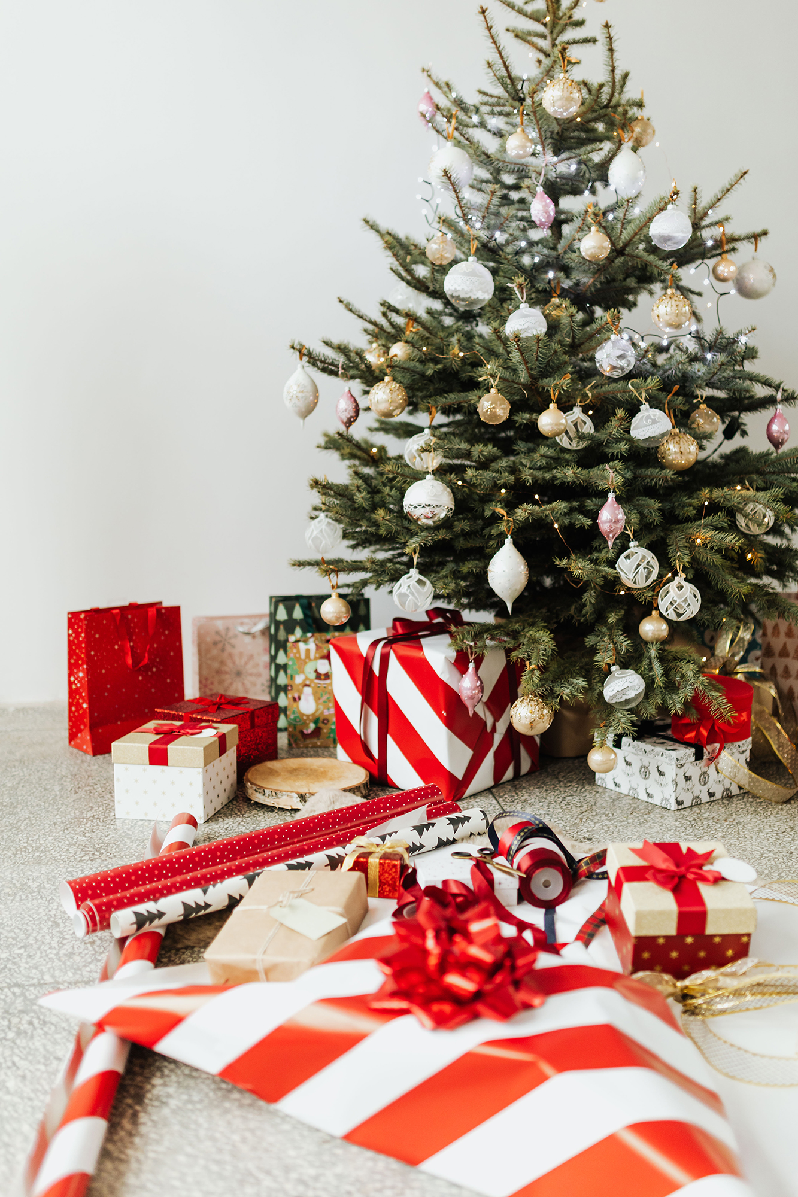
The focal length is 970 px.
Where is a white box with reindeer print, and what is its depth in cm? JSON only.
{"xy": [670, 772], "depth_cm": 163.8}
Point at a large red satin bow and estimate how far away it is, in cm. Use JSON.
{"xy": [458, 957], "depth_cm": 92.2}
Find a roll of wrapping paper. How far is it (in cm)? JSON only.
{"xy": [257, 842], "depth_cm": 131.9}
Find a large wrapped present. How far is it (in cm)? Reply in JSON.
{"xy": [427, 708], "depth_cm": 166.2}
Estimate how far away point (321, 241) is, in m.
2.369
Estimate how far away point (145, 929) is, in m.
1.142
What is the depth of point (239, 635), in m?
2.293
